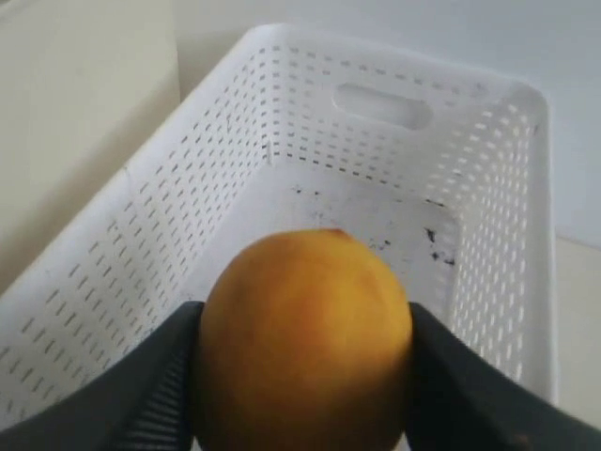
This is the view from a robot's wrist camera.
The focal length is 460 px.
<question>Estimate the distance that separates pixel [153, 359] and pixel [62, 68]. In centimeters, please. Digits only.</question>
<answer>11.5</answer>
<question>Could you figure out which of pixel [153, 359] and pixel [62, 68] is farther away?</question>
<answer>pixel [62, 68]</answer>
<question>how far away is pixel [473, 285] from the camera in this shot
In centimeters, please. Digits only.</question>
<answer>20.8</answer>
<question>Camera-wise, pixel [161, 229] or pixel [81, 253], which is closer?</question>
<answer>pixel [81, 253]</answer>
